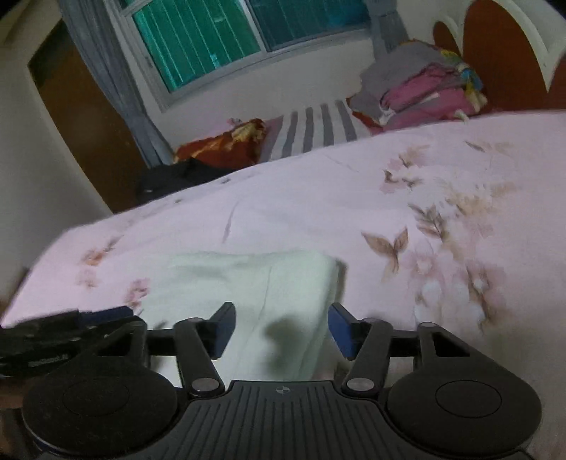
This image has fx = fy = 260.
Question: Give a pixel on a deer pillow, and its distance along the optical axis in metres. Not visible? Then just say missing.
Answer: missing

Question: Measure how far the surface at 478,87 and the surface at 375,359 are from each other.
Answer: Straight line: 1.251 m.

